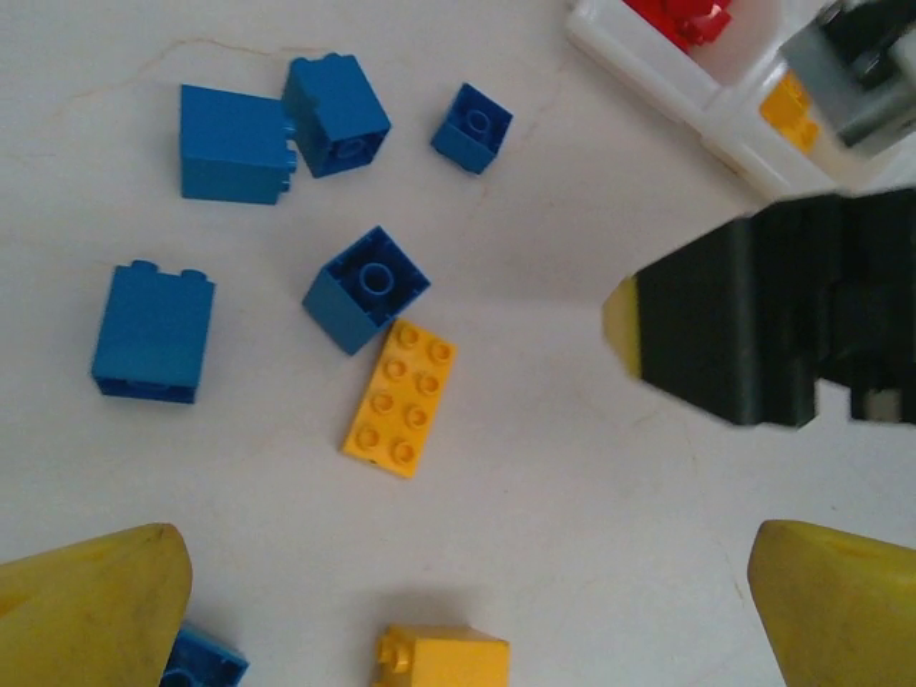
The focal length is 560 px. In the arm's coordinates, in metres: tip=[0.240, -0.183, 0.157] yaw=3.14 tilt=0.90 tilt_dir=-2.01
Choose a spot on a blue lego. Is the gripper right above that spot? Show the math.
Blue lego: pixel (158, 314)
Going straight down, the gripper lands at: (293, 546)
Offset right in the picture: about -0.057 m
Offset up in the picture: about 0.074 m
Picture right, in the arm's axes = (cos(yaw), sin(yaw)) = (cos(3.14), sin(3.14)) = (-1.000, 0.002)
Picture up, in the arm's axes = (-sin(yaw), cos(yaw)) = (-0.002, -1.000)
Move = offset right * picture right + offset up * picture up = -0.057 * (-1.000, 0.002) + 0.074 * (-0.002, -1.000) = (0.057, -0.074) m
Target = tip + move = (0.240, -0.183) + (0.057, -0.074) = (0.297, -0.257) m
Distance to move = sqrt(0.057^2 + (-0.074)^2) = 0.093 m
Lined up (within 0.02 m)? 0.093 >= 0.02, so no
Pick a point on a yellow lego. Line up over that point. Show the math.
Yellow lego: pixel (387, 437)
Going straight down, the gripper lands at: (293, 546)
Offset right in the picture: about 0.032 m
Offset up in the picture: about 0.043 m
Picture right, in the arm's axes = (cos(yaw), sin(yaw)) = (cos(3.14), sin(3.14)) = (-1.000, 0.002)
Picture up, in the arm's axes = (-sin(yaw), cos(yaw)) = (-0.002, -1.000)
Move = offset right * picture right + offset up * picture up = 0.032 * (-1.000, 0.002) + 0.043 * (-0.002, -1.000) = (-0.032, -0.043) m
Target = tip + move = (0.240, -0.183) + (-0.032, -0.043) = (0.208, -0.226) m
Distance to move = sqrt((-0.032)^2 + (-0.043)^2) = 0.054 m
Lined up before the move (within 0.02 m)? 0.054 >= 0.02, so no
